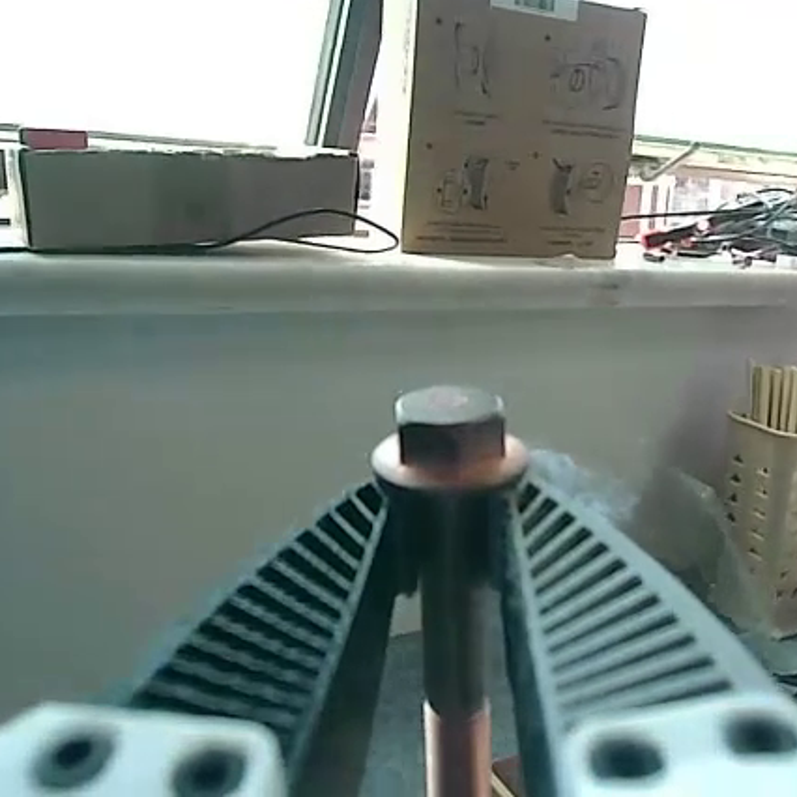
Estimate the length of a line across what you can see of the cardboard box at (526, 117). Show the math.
Real span ≈ 19.7 cm
Edge pixels: (380, 108), (630, 125)
Span in the image = sqrt((630 - 380)^2 + (125 - 108)^2) = 251 px
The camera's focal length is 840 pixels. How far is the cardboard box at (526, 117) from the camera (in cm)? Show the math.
Distance from the camera = focal length * real span / span in the image = 840 * 19.7 / 251 = 65.9 cm
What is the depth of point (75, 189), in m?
0.449
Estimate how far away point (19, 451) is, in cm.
45.6
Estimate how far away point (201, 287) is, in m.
0.464
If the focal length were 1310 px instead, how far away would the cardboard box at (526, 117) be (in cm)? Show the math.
Distance from the camera = focal length * real span / span in the image = 1310 * 19.7 / 251 = 102.8 cm
